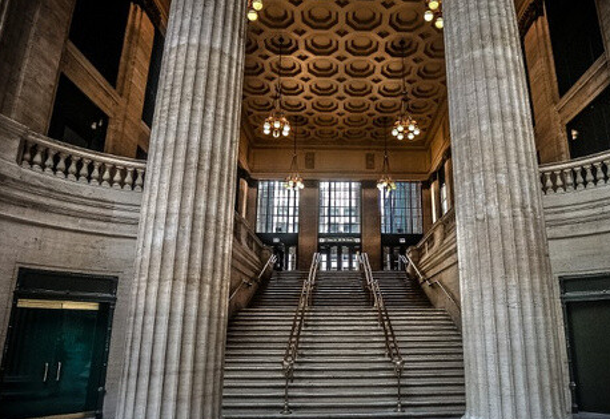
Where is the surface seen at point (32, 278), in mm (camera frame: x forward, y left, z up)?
(6539, 4388, -1137)

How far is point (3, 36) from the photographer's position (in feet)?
23.3

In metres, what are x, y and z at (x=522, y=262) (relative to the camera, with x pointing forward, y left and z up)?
(3.96, -2.23, -0.55)

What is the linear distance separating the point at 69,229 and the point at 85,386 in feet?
8.97

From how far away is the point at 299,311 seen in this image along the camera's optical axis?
9.62 meters

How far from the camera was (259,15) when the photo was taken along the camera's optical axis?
545 inches

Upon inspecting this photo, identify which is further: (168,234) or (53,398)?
(53,398)

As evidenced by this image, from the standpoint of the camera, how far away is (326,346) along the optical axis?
8.30 m

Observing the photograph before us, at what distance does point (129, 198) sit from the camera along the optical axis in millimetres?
7614

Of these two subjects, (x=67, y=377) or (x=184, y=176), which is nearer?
(x=184, y=176)

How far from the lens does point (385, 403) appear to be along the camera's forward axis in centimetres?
644

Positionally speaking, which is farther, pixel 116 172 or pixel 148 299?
pixel 116 172

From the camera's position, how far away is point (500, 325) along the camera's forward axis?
12.6ft

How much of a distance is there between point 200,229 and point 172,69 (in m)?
1.88

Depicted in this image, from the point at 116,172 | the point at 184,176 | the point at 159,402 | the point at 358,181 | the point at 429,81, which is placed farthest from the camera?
the point at 358,181

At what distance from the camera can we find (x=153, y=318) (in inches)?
148

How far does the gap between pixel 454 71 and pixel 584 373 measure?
241 inches

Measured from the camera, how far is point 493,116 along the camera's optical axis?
4466 mm

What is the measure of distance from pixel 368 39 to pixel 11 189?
40.6 feet

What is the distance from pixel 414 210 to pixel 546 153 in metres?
10.2

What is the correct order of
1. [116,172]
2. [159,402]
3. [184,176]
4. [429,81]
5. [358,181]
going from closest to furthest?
[159,402] < [184,176] < [116,172] < [429,81] < [358,181]

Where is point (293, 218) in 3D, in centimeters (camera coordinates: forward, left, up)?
(2074, 56, -53)

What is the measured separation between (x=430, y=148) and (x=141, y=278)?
18845 mm
